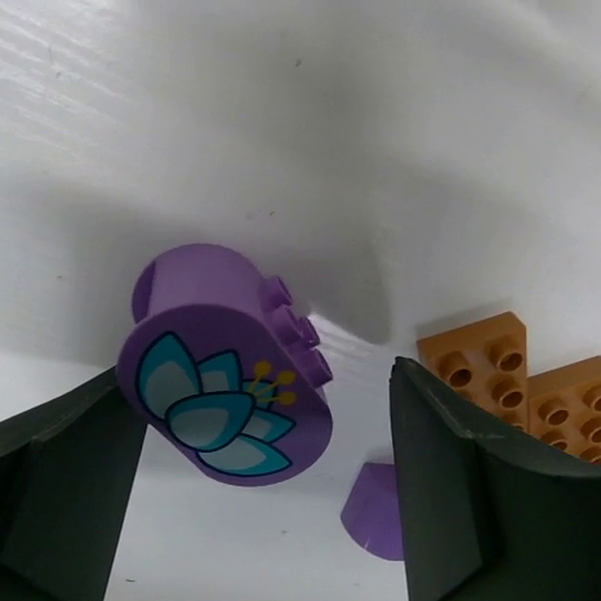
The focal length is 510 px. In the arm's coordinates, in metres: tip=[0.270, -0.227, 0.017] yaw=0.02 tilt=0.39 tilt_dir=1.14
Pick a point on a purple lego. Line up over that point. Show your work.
Purple lego: pixel (225, 373)
Going straight down, the gripper lands at: (258, 370)
Offset right in the image ≈ -0.011 m
Offset up in the image ≈ 0.020 m
Image right, in the arm's axes = (cos(yaw), sin(yaw)) = (cos(0.02), sin(0.02)) = (1.000, 0.020)
Image up, in the arm's axes = (-sin(yaw), cos(yaw)) = (-0.020, 1.000)
Move = offset right × image right + offset up × image up = -0.011 × (1.000, 0.020) + 0.020 × (-0.020, 1.000) = (-0.011, 0.020) m
New position = tip + move = (0.270, -0.227) + (-0.011, 0.020) = (0.259, -0.207) m
Distance to move = √((-0.011)² + 0.020²) = 0.023 m
Lined up before the move (within 0.02 m)? 0.023 ≥ 0.02, so no
